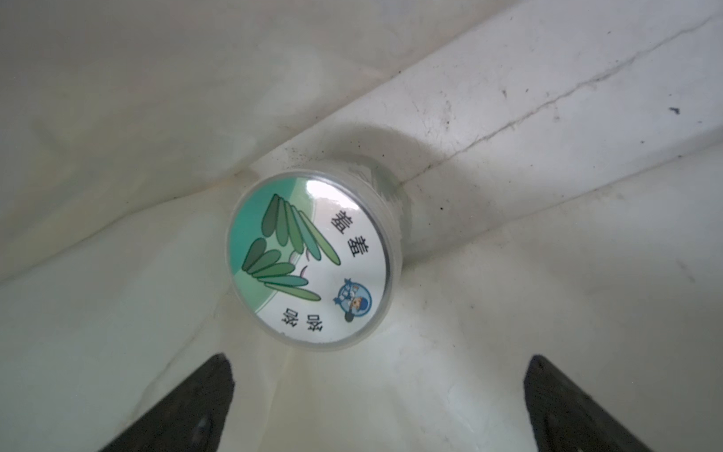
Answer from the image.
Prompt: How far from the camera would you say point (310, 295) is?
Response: 13 centimetres

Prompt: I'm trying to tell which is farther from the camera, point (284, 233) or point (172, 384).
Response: point (172, 384)

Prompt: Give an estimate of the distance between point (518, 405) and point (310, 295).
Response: 11 centimetres

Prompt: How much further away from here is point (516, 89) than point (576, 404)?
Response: 10 centimetres

